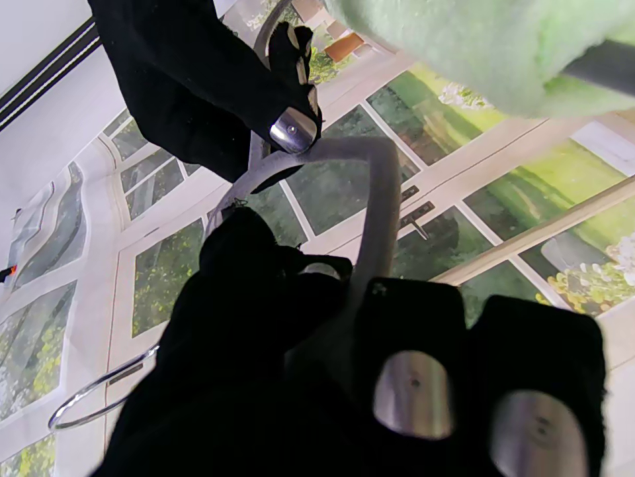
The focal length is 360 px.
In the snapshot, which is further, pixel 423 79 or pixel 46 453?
pixel 423 79

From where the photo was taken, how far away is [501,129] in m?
0.588

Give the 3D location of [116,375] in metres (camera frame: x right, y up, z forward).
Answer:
(-0.334, -0.226, 0.568)

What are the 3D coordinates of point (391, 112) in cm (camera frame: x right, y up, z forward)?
(13.5, 23.3, 68.4)

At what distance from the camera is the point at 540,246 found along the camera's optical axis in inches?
18.59

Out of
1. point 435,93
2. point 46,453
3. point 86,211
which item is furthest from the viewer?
point 86,211

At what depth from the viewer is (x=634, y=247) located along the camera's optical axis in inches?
17.59

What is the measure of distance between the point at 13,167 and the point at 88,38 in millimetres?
483

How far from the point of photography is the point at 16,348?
67.4cm

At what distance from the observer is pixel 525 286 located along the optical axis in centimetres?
44.9

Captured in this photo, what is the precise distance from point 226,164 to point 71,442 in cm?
59.7

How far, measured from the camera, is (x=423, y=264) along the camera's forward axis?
499 millimetres

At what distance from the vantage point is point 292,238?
602 millimetres

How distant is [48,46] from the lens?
3.074 feet

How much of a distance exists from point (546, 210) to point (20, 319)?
0.983 metres

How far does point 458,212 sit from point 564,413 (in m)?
0.483

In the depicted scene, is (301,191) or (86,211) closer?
(301,191)

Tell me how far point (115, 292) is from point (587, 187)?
790 millimetres

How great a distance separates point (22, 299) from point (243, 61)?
0.923m

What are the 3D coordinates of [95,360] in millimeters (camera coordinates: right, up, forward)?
(-389, -213, 597)

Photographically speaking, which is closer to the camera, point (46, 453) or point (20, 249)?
point (46, 453)

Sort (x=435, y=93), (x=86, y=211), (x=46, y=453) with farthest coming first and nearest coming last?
1. (x=86, y=211)
2. (x=435, y=93)
3. (x=46, y=453)

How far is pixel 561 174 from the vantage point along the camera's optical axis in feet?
1.695
